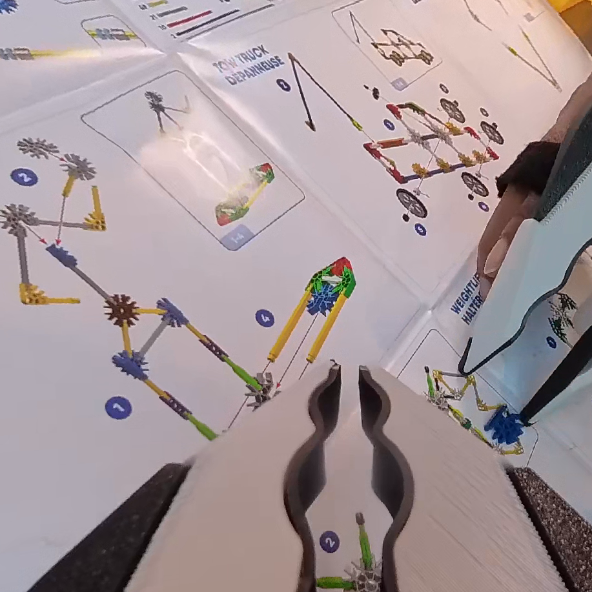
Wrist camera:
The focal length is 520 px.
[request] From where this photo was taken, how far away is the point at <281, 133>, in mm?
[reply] 250 millimeters
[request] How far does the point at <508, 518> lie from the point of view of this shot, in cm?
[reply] 7.5 centimeters
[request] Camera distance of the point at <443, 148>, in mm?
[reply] 304 millimeters
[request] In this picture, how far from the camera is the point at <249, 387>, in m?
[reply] 0.173 meters
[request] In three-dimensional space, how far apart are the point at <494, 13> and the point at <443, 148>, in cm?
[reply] 18.1 centimeters
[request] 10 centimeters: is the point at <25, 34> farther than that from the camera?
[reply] Yes
